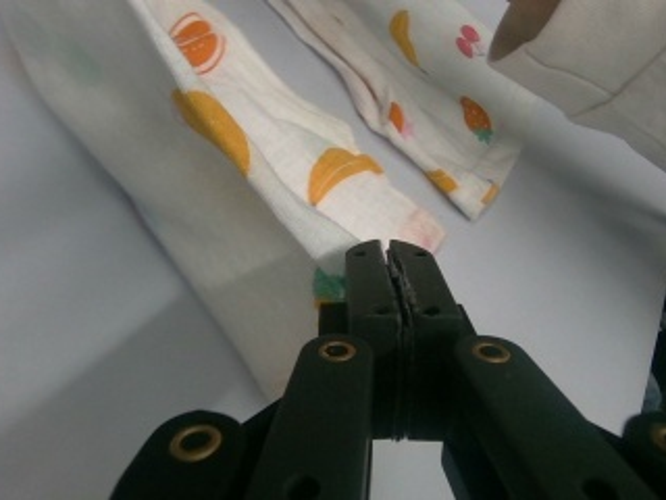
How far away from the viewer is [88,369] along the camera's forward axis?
120 mm

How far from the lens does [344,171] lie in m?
0.18

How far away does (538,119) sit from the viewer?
0.28m

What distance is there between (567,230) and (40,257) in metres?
0.24

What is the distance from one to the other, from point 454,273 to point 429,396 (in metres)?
0.12

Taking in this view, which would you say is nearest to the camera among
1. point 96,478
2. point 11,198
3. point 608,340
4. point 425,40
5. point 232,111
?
point 96,478

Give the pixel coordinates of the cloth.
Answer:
(248, 188)

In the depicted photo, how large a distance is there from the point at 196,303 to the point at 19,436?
0.05m

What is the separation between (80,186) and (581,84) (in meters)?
0.19

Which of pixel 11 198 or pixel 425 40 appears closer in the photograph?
pixel 11 198

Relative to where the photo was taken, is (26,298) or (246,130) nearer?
(26,298)

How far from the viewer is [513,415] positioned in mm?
58

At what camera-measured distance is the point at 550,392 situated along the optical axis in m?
0.06

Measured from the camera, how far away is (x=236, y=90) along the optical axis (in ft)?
0.57

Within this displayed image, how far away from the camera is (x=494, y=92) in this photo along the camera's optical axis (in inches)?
10.49

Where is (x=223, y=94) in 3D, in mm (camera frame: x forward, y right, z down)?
(172, -41, -59)

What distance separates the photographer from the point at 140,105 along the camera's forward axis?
0.374 feet

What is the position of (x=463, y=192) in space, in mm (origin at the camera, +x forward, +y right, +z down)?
(207, 60, -27)
